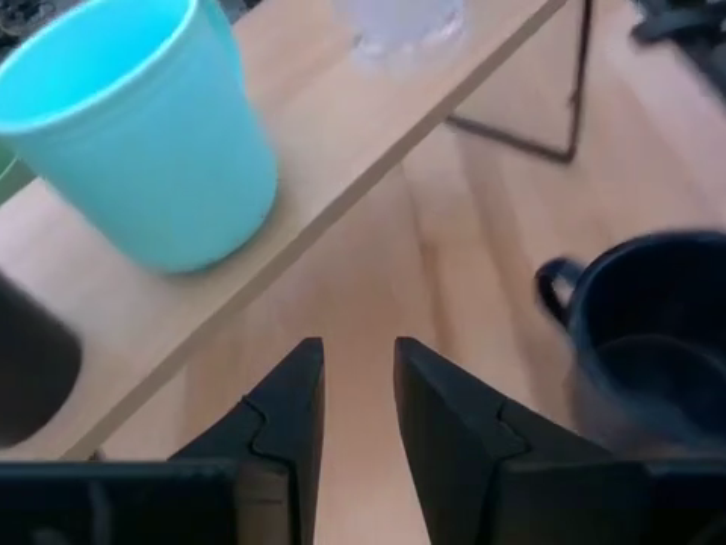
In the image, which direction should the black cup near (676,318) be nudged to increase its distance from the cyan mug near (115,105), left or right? right
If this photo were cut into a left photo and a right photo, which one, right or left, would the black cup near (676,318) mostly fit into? right
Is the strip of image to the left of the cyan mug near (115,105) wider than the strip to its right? no
